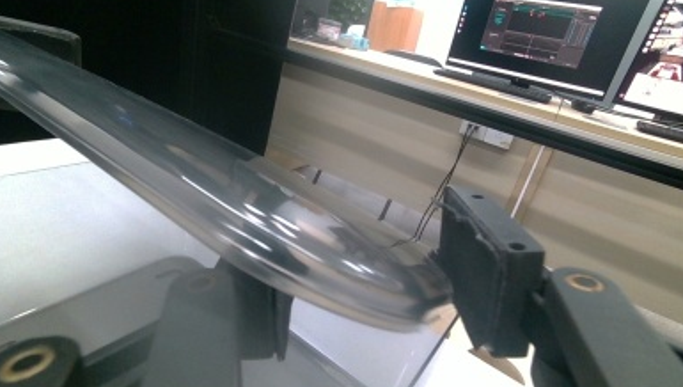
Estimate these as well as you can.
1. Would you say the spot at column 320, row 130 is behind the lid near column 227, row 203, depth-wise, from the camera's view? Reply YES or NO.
YES.
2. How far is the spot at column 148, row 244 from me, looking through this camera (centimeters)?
30.0
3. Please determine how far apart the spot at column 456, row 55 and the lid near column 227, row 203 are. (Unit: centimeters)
172.4
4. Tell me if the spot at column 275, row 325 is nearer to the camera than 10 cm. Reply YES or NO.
YES.
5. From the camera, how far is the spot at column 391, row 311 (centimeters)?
7.9
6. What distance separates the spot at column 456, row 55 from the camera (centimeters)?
162.4
